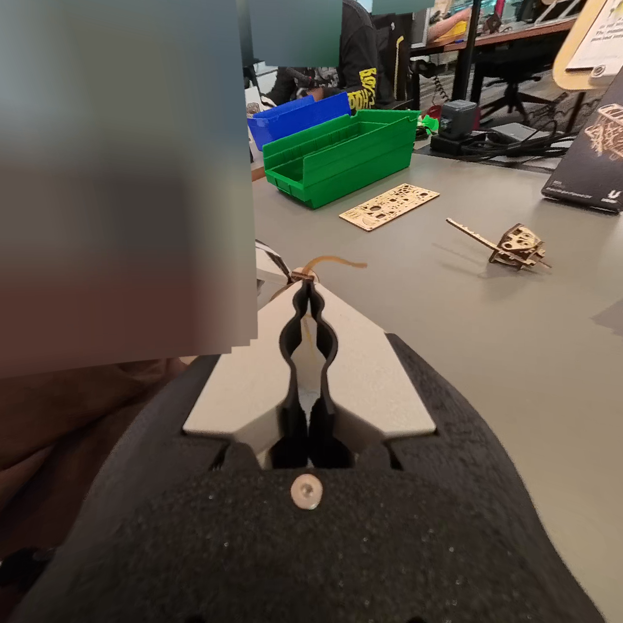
The camera sees the black box at (x=593, y=162) at a depth of 14 inches.
The camera sees the punched wooden parts sheet at (x=389, y=205) at a depth of 19 inches.
The camera sees the green bin at (x=337, y=162) at a depth of 20 inches.
The camera sees the partly built wooden model at (x=516, y=248) at a depth of 11 inches.
